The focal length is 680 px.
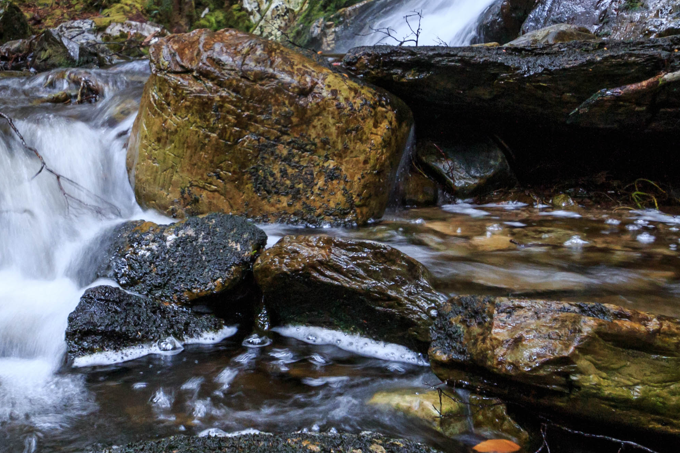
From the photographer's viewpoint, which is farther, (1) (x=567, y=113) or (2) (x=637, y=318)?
(1) (x=567, y=113)

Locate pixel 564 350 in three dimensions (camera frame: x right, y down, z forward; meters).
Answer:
(0.85, 0.45, 2.59)

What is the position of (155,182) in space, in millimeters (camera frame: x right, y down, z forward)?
(-1362, -356, 5057)

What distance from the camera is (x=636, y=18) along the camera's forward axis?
595 cm

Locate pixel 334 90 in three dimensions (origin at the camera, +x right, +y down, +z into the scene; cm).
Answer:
(-3, -99, 472)

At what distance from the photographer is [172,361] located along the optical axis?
344 cm

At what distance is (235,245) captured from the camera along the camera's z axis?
3.68 metres

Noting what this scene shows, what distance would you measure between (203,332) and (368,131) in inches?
75.2

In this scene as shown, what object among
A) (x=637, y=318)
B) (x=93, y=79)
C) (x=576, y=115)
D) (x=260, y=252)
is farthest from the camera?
(x=93, y=79)

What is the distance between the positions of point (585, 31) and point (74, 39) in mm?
7092

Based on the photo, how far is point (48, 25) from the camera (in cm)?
1076

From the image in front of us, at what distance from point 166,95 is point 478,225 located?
2435 millimetres

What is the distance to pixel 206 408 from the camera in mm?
3053

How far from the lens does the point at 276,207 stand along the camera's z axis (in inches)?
186

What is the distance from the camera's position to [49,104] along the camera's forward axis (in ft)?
22.8

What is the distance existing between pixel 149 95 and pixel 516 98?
2.74 metres

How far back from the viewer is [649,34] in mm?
5684

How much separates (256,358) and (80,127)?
138 inches

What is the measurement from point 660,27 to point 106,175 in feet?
16.2

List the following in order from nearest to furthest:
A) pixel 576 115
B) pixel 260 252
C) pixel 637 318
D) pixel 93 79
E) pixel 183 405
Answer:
pixel 637 318, pixel 183 405, pixel 260 252, pixel 576 115, pixel 93 79

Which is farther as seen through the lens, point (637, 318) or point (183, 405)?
point (183, 405)

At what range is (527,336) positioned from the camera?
2671 millimetres

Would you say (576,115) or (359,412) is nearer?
(359,412)
